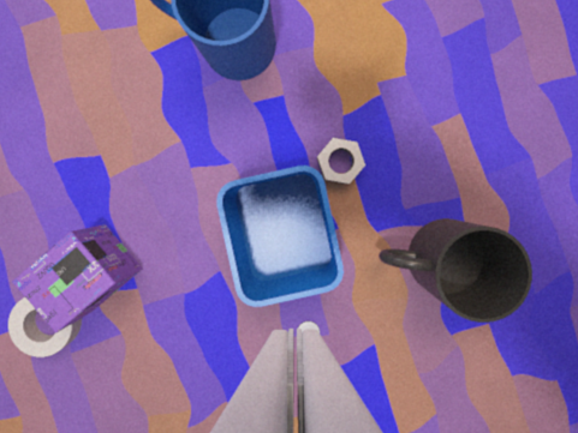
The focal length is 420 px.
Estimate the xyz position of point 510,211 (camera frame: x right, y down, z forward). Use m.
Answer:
(0.214, -0.005, 0.406)

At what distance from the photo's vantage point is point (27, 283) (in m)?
0.36

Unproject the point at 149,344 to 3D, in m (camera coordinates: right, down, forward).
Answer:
(-0.135, 0.124, 0.422)

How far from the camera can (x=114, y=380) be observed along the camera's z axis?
1.396ft

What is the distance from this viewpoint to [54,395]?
428 millimetres

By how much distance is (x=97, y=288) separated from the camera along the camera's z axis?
35.5cm

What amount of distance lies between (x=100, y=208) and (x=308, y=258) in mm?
207

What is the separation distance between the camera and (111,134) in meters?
0.41

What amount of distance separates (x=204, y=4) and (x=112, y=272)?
9.59 inches

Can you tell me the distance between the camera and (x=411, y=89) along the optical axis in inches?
15.74

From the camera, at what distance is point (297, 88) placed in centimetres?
40.2

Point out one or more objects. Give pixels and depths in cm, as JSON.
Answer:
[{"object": "mug", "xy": [468, 268], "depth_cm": 40.7}, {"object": "nut", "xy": [351, 151], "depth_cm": 38.5}, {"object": "box", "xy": [77, 275], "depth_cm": 35.4}, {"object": "bin", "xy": [280, 235], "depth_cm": 40.9}]

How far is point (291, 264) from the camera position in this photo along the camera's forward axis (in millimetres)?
411

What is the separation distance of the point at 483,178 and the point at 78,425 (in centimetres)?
46.1

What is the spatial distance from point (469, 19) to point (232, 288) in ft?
1.14
